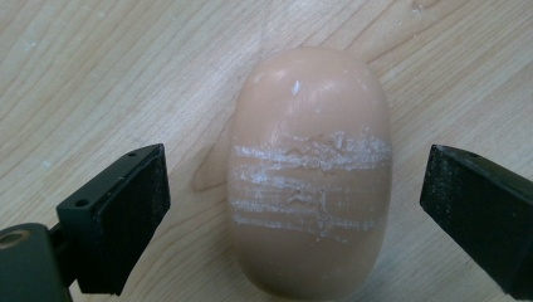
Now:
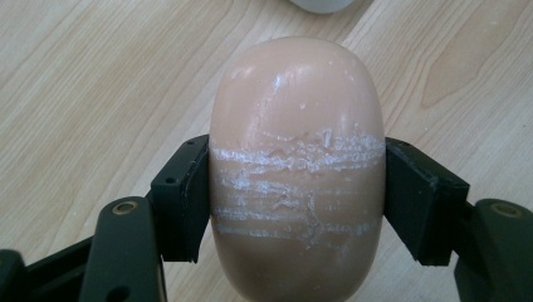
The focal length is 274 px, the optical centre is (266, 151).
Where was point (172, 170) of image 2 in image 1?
on the gripper
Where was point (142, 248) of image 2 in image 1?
on the gripper
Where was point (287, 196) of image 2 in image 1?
moved
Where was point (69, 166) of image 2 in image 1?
out of view
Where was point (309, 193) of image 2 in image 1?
moved
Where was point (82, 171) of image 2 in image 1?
out of view
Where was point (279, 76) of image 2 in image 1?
moved
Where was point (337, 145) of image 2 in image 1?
moved
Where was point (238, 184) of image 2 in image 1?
moved
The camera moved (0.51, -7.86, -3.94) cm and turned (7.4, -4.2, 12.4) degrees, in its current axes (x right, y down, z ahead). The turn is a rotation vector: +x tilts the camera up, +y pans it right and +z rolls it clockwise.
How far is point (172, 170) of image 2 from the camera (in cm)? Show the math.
Same point in image 1: it moves with the camera, so can't triangulate
Estimated depth ~ 7.1 cm
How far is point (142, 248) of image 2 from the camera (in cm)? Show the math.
Same point in image 1: it moves with the camera, so can't triangulate
Estimated depth ~ 5.4 cm
